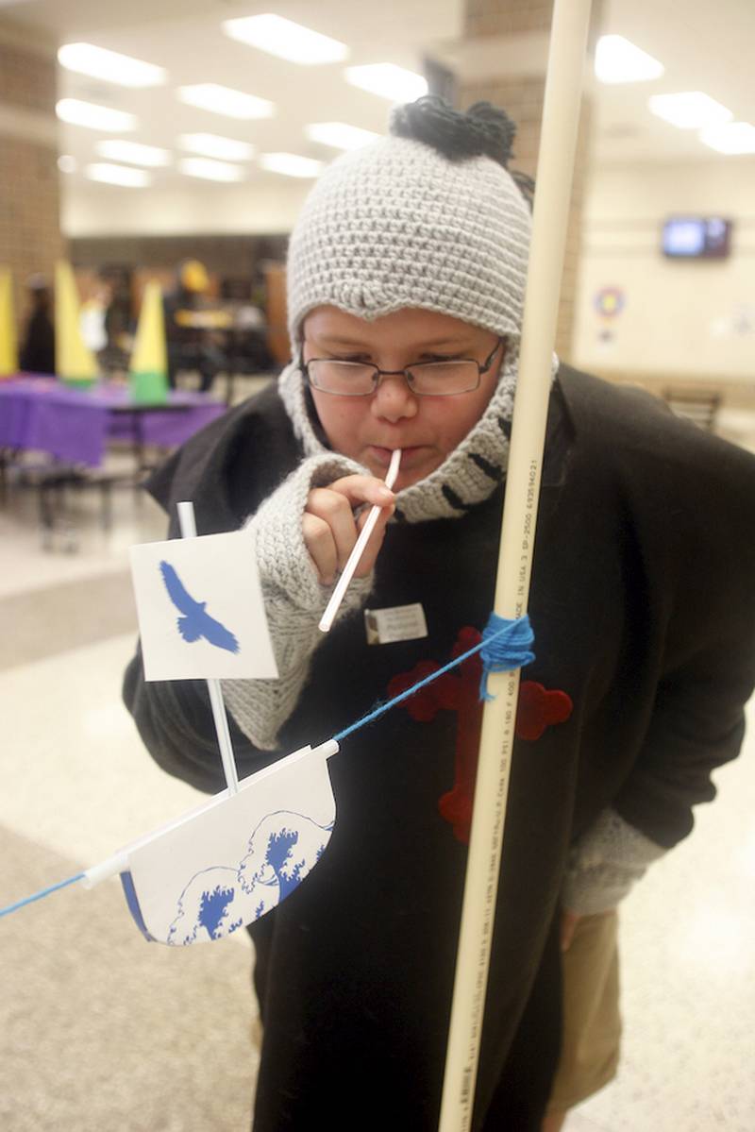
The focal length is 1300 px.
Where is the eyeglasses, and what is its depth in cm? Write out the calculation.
Position in the image: (413, 375)
Opposite edges: (307, 377), (486, 373)
Span in pixels = sqrt((486 - 307)^2 + (377 - 373)^2) = 179 px
Actual span: about 13.4 cm
Distance from the camera = focal length * actual span / span in pixels = 1300 * 13.4 / 179 = 97.3 cm
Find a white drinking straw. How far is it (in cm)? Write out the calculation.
Position in the image: (214, 684)
Opposite edges: (185, 504), (232, 791)
Span in pixels = sqrt((232 - 185)^2 + (791 - 504)^2) = 291 px
Actual span: about 16.6 cm
Distance from the camera = focal length * actual span / span in pixels = 1300 * 16.6 / 291 = 74.2 cm
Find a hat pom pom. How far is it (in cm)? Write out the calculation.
Position in the image: (456, 128)
Opposite edges: (392, 115), (512, 140)
Span in pixels = sqrt((512 - 392)^2 + (140 - 115)^2) = 123 px
Actual span: about 9.4 cm
Distance from the camera = focal length * actual span / span in pixels = 1300 * 9.4 / 123 = 99.3 cm
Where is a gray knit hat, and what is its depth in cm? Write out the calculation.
Position in the image: (416, 223)
Opposite edges: (288, 289), (511, 177)
Span in pixels = sqrt((511 - 288)^2 + (289 - 177)^2) = 250 px
Actual span: about 18.7 cm
Distance from the camera = focal length * actual span / span in pixels = 1300 * 18.7 / 250 = 97.2 cm
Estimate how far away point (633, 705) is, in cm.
111.1
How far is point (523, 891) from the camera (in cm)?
108.3
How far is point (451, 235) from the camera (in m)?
0.955
